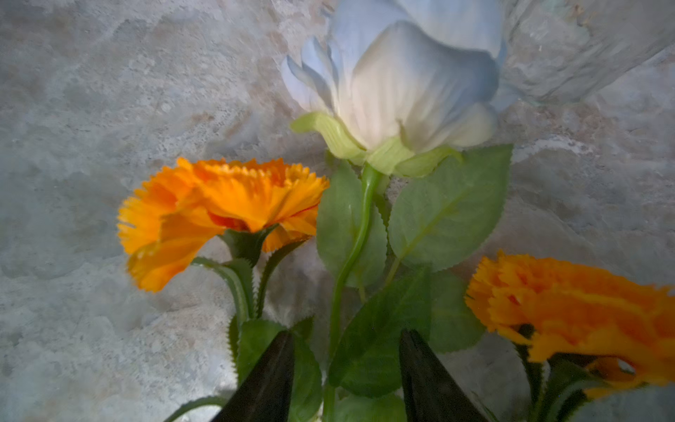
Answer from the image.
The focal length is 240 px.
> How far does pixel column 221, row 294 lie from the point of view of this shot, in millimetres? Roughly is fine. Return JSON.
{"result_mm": 117}
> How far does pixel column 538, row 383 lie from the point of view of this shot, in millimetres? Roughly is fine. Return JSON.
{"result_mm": 93}
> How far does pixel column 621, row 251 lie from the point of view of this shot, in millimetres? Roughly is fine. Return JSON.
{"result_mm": 129}
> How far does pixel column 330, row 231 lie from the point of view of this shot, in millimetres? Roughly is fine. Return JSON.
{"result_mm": 112}
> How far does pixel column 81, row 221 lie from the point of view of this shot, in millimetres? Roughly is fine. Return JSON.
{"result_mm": 120}
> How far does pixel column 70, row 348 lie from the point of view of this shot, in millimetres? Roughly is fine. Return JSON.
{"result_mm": 113}
